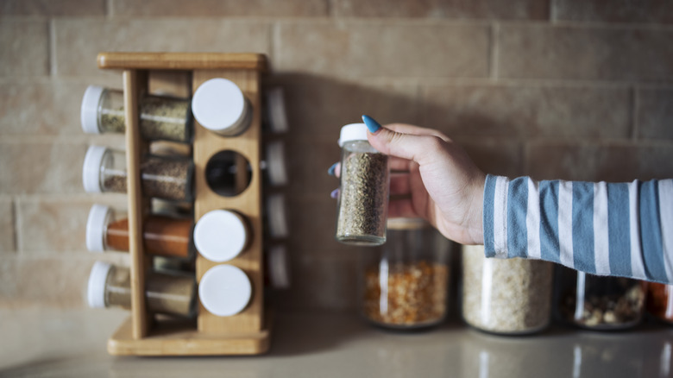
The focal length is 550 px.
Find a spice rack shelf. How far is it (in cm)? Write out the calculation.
Location: (206, 200)
Edge pixels: (185, 53), (198, 353)
Span in the image = sqrt((198 - 185)^2 + (353 - 53)^2) = 300 px
Actual span: about 24.4 cm
Depth = focal length * actual span / span in the image = 550 * 24.4 / 300 = 44.7 cm
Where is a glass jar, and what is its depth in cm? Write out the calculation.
Location: (361, 190)
Edge pixels: (359, 123), (365, 245)
Span in the image = sqrt((365 - 359)^2 + (245 - 123)^2) = 122 px
Actual span: about 9.1 cm
Depth = focal length * actual span / span in the image = 550 * 9.1 / 122 = 41.0 cm
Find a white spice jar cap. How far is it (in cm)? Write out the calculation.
Location: (220, 106)
Edge pixels: (200, 85), (241, 130)
Span in the image = sqrt((241 - 200)^2 + (130 - 85)^2) = 61 px
Actual span: about 4.6 cm
Depth = focal length * actual span / span in the image = 550 * 4.6 / 61 = 41.5 cm
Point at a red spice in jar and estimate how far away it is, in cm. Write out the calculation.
Location: (154, 236)
Edge pixels: (106, 234), (191, 237)
Span in the image = sqrt((191 - 106)^2 + (237 - 234)^2) = 85 px
Actual span: about 7.0 cm
Depth = focal length * actual span / span in the image = 550 * 7.0 / 85 = 45.3 cm
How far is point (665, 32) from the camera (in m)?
0.562
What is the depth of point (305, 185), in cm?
56.4
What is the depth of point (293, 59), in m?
0.550
